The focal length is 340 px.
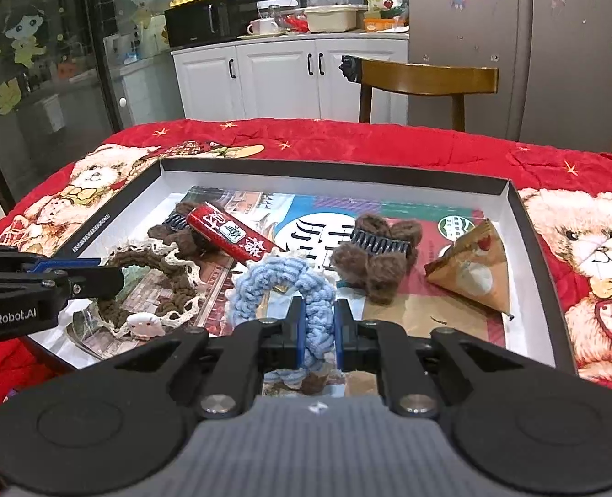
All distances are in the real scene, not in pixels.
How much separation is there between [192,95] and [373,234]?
199.2 cm

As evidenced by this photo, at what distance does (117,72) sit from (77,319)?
190.5 cm

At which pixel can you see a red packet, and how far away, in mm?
[231,232], 216 mm

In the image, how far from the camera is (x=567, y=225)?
23.4 centimetres

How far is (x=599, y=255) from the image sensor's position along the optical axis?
0.201 m

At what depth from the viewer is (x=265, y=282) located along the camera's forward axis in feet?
0.504

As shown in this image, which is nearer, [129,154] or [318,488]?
[318,488]

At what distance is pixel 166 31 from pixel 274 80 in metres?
0.804

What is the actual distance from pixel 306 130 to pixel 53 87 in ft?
5.049

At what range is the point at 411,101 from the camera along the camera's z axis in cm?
116.8

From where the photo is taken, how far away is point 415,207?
0.856 ft

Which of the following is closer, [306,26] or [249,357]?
[249,357]

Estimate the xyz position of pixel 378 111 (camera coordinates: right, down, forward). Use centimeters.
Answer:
(34.9, -66.2, 153.9)

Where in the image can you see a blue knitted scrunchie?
[286, 287]

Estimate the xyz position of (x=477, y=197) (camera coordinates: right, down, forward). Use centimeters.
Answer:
(13.6, -3.9, 24.4)

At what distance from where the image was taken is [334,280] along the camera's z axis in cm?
21.5

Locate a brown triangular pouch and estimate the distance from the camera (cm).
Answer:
(474, 271), 16.9 cm

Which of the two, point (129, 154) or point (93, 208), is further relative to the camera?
point (129, 154)

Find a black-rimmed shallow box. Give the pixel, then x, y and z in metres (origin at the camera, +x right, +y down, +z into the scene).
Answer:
(332, 169), at (0.021, -0.064, 0.270)

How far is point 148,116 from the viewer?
183.0cm

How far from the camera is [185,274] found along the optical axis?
0.208 meters
